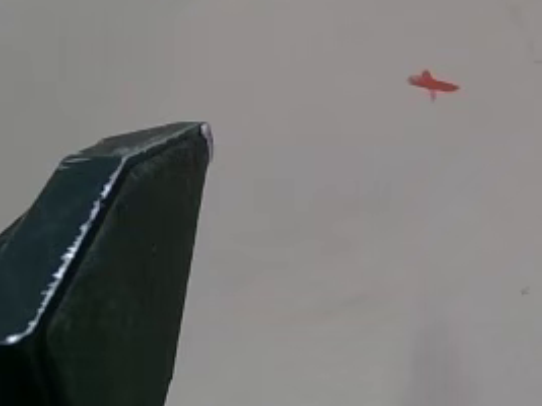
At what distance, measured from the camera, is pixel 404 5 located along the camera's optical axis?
0.983 feet

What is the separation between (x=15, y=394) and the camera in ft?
0.208

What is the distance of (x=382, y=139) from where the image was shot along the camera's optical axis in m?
0.270

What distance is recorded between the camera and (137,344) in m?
0.079

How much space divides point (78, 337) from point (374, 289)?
7.19 inches

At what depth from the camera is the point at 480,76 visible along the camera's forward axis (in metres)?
0.276

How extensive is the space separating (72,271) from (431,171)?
0.206 metres

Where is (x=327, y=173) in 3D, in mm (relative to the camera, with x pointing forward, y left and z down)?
(267, -19, -10)

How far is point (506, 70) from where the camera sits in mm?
275

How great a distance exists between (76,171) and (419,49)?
8.96 inches

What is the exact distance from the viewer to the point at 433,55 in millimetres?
284

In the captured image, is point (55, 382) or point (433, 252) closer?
point (55, 382)

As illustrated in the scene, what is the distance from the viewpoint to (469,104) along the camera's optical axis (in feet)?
0.887

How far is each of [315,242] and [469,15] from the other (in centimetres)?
10.9

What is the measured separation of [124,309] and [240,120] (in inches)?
8.33

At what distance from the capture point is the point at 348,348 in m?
0.235

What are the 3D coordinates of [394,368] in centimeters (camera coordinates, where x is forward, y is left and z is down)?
(22.9, -3.5, 4.6)

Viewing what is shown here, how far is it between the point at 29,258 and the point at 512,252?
0.640 ft

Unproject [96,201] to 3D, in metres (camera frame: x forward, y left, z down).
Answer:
(0.073, 0.015, 0.000)
